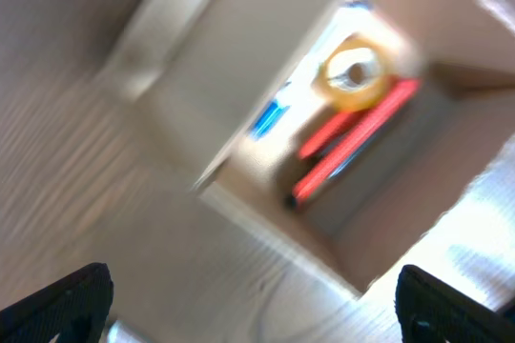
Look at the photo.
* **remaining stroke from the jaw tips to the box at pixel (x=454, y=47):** 6.9 inches.
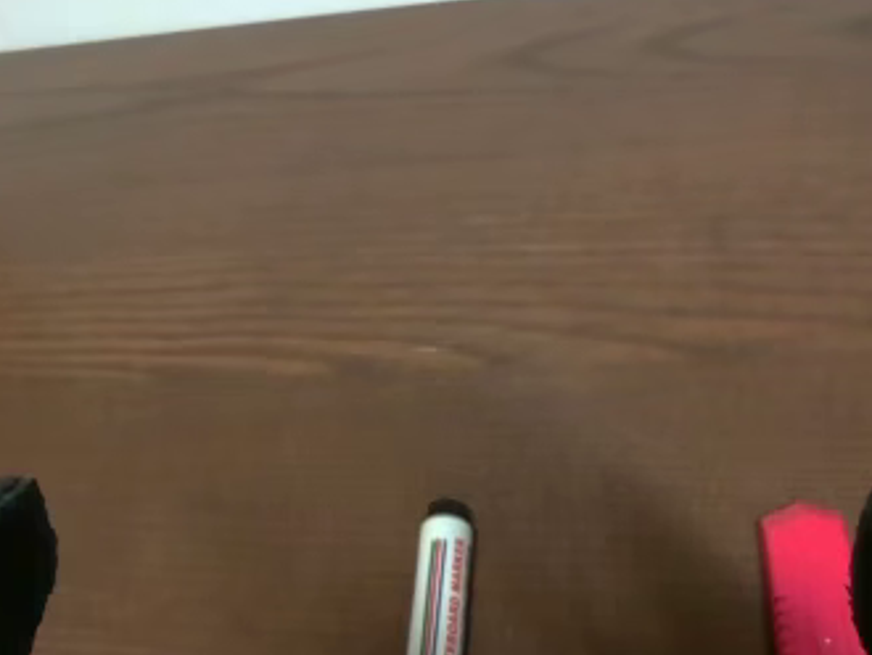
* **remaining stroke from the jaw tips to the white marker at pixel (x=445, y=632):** 3.5 inches.
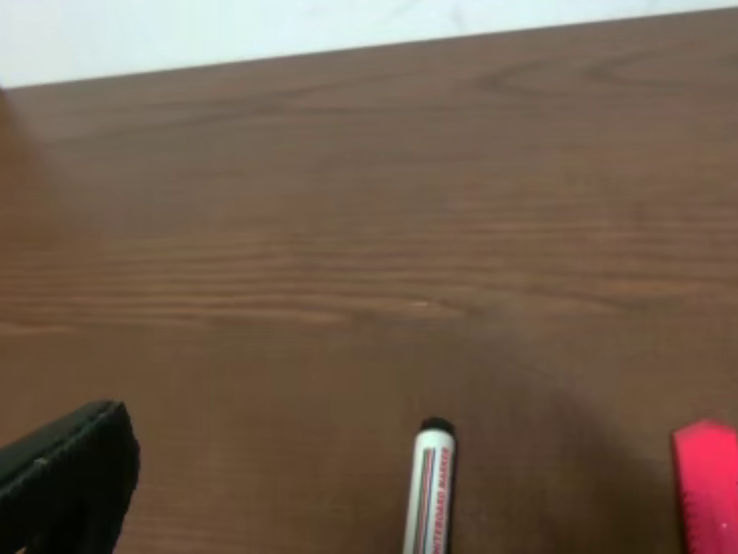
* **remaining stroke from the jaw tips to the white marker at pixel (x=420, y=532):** 3.3 inches.
